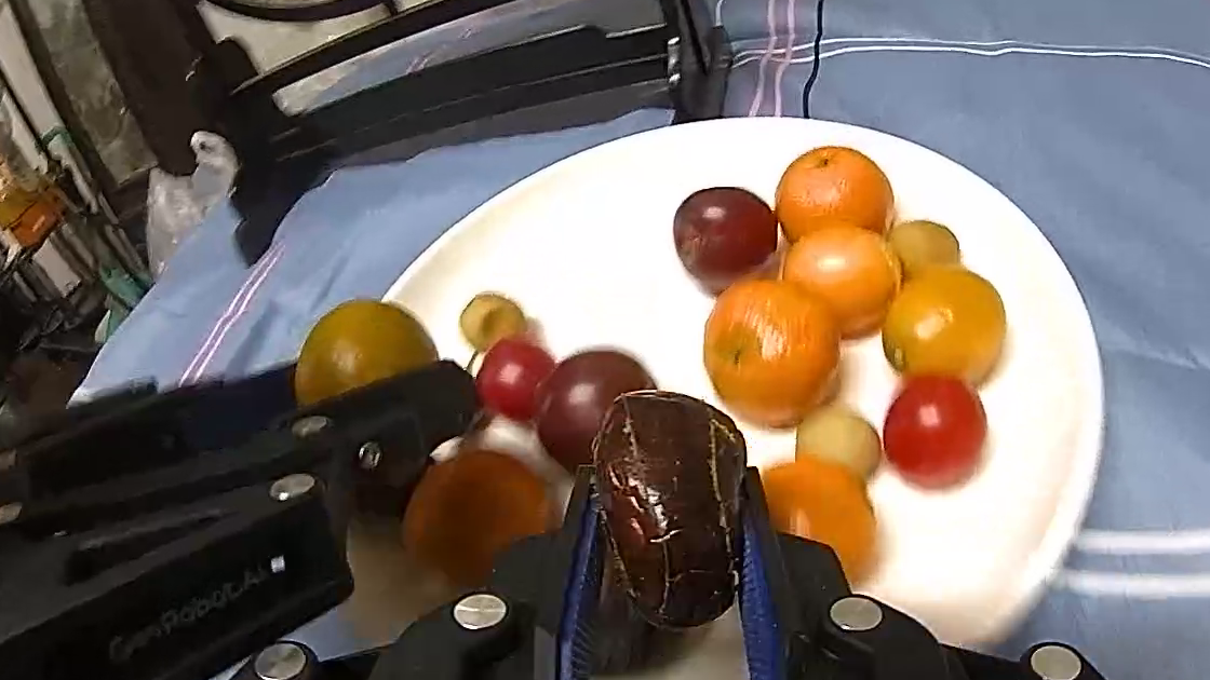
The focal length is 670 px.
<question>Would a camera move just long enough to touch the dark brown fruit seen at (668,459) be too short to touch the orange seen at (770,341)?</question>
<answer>Yes</answer>
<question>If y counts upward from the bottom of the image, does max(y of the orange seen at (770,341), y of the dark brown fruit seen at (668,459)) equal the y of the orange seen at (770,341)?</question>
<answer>Yes</answer>
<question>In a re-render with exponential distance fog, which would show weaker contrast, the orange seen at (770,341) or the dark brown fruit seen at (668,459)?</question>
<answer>The orange</answer>
